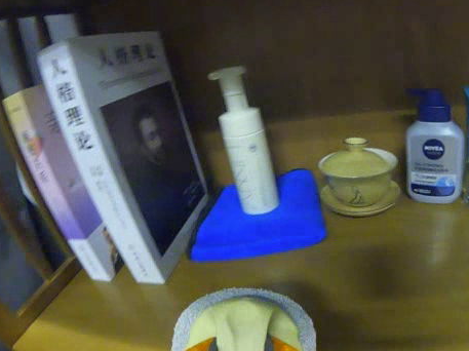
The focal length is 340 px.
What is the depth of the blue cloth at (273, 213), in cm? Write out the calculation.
True size ≈ 13.3 cm
Edge pixels: (197, 231), (320, 203)
Size in the image = √((320 − 197)² + (231 − 203)²) = 126 px
Depth = focal length × true size / size in the image = 340 × 13.3 / 126 = 35.9 cm
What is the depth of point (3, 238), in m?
0.668
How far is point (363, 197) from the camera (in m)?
0.328
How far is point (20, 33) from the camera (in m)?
0.275
